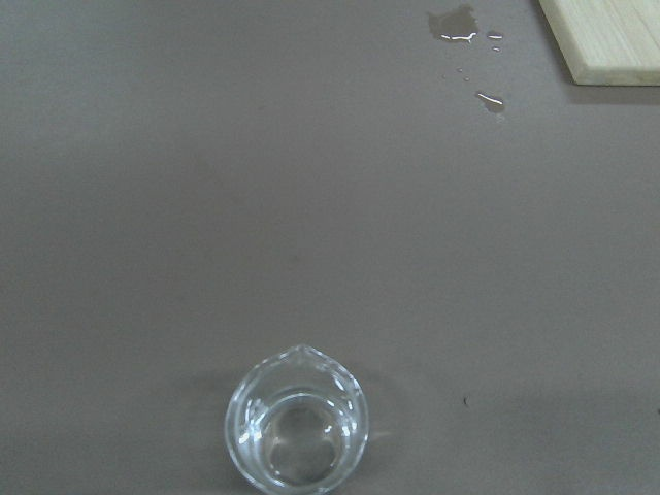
Input: Are the camera and pixel (641, 304) separated by more than 40 cm?
Output: No.
Input: Pixel (284, 387) closer than 10 cm to the lens?
Output: No.
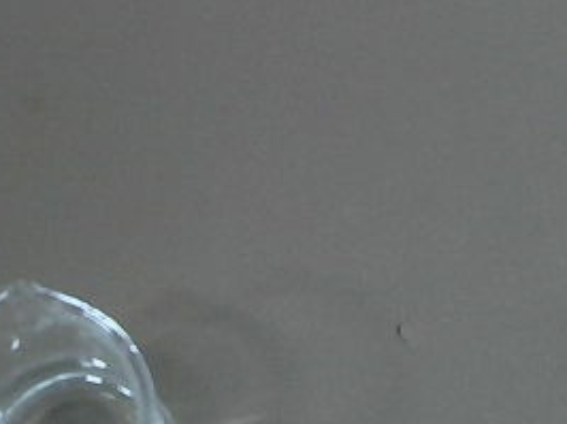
Input: Are the camera and pixel (58, 94) separated by more than 53 cm?
Output: No.
Input: Pixel (152, 218) closer than 42 cm to the lens?
Output: Yes.
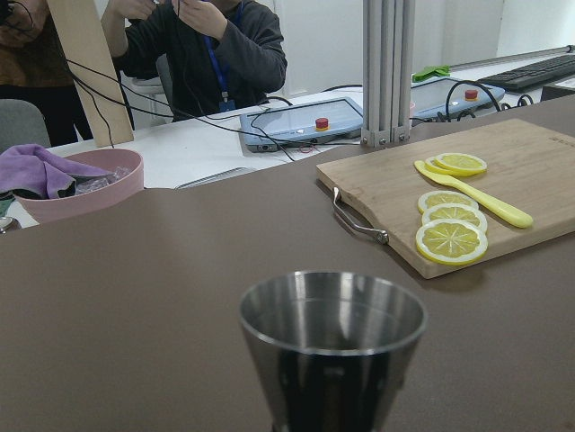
Input: Are the camera and pixel (328, 178) separated by more than 90 cm?
Output: No.
Input: Pixel (236, 286) closer than 20 cm to the lens?
Output: No.
